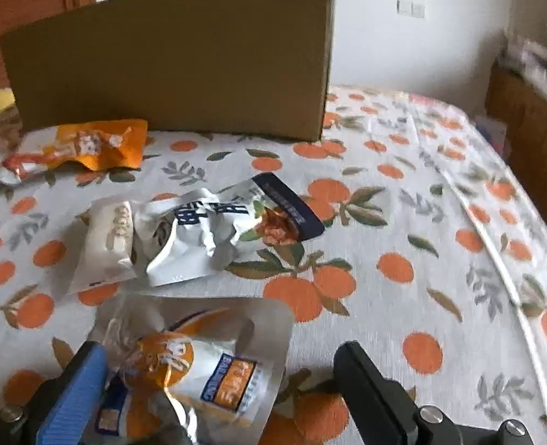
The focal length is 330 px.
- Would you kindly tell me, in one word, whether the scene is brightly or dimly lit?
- Brightly
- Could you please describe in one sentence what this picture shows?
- Several crumpled plastic wrappers or packets lie on a white cloth printed with orange fruit and green leaves, with a brown box behind them and dark gripper fingers at the bottom edge.
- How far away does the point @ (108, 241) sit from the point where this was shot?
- 141 mm
